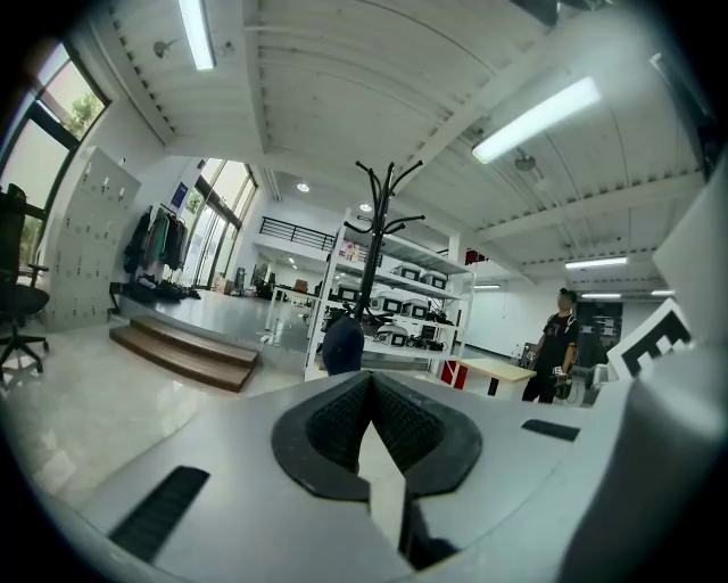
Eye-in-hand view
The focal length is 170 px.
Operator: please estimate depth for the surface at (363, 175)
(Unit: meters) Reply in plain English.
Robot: Its depth is about 2.2 meters.
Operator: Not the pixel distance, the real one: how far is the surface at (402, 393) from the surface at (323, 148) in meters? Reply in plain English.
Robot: About 2.6 meters.
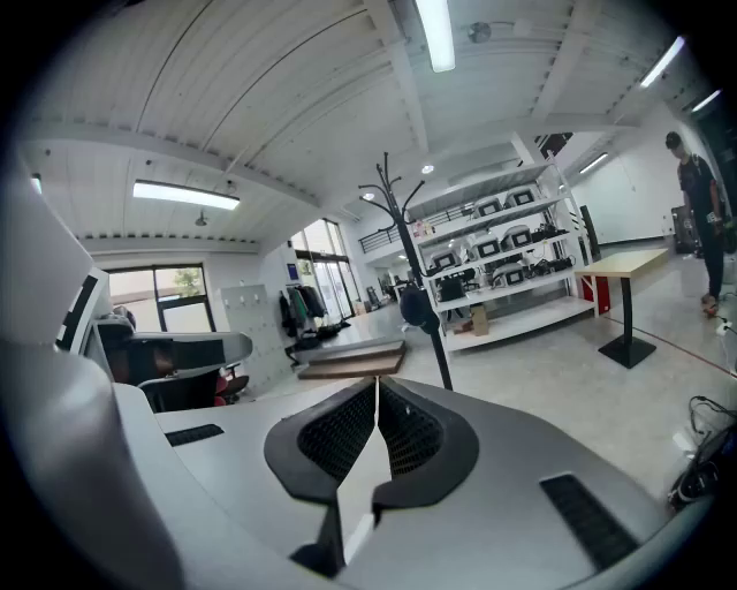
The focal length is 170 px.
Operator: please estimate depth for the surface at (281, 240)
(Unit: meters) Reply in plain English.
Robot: Its depth is about 3.2 meters.
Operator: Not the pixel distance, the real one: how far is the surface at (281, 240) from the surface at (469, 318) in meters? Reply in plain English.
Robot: About 3.6 meters.
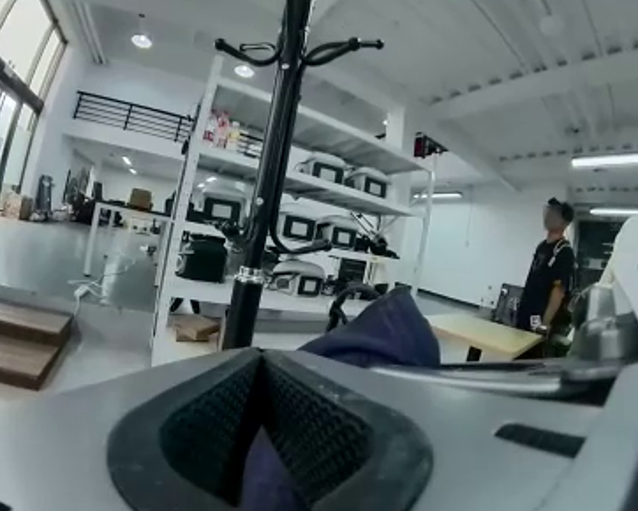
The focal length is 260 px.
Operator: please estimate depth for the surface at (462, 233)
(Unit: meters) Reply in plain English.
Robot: Its depth is about 5.5 meters.
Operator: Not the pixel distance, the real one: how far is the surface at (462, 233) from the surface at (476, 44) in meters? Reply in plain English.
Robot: About 4.2 meters.
